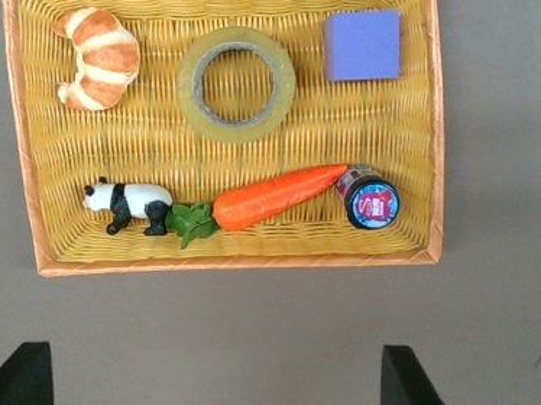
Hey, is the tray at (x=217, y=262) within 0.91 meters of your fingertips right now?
yes
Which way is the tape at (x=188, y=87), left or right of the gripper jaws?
left
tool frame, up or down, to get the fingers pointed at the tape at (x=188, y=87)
up
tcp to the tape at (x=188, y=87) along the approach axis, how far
381 millimeters
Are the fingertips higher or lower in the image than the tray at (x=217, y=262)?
lower
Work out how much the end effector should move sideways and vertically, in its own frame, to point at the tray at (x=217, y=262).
left: 24 millimeters / down: 65 millimeters
